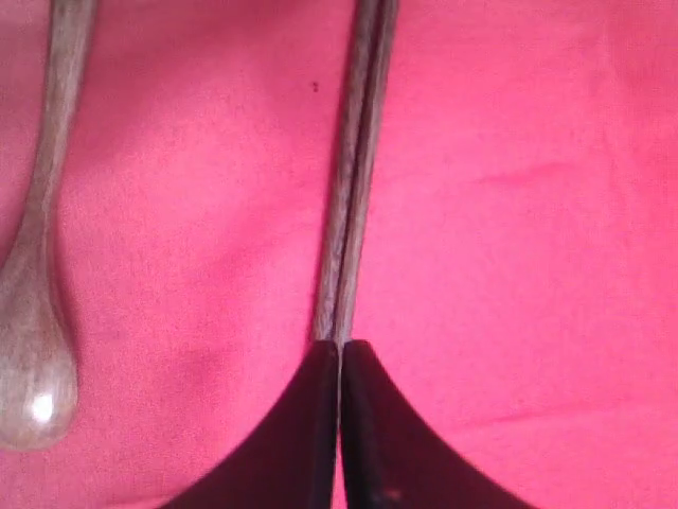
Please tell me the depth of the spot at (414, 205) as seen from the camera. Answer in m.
0.158
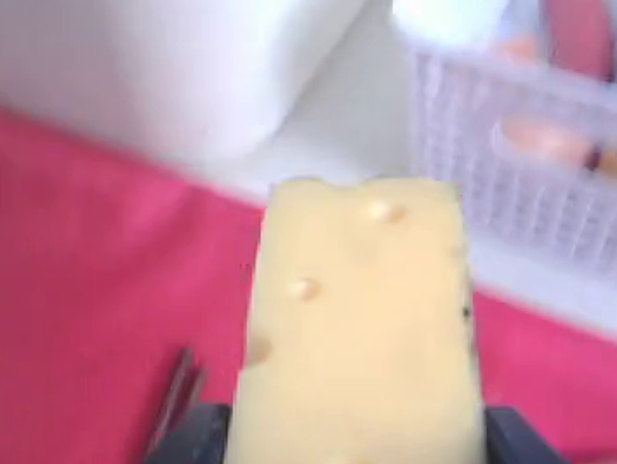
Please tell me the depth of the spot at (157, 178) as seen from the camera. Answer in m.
0.361
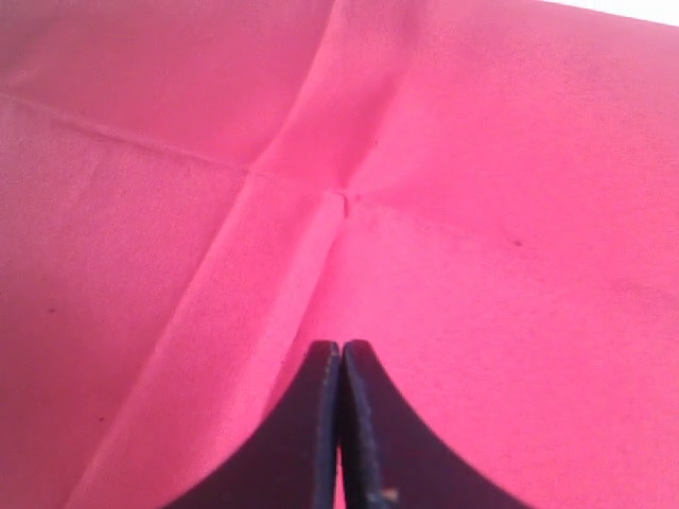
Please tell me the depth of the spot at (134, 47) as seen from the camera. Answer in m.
0.296
